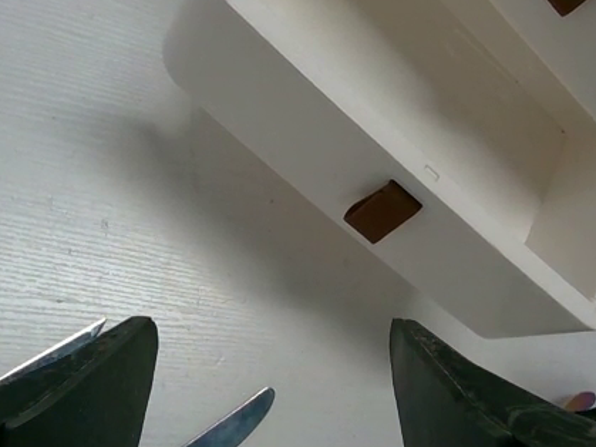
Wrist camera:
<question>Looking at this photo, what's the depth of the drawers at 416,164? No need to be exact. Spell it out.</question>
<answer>Twenty-six centimetres.</answer>
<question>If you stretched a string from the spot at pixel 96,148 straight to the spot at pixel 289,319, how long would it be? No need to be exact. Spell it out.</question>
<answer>Sixteen centimetres.</answer>
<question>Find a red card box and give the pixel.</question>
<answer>Not visible.</answer>
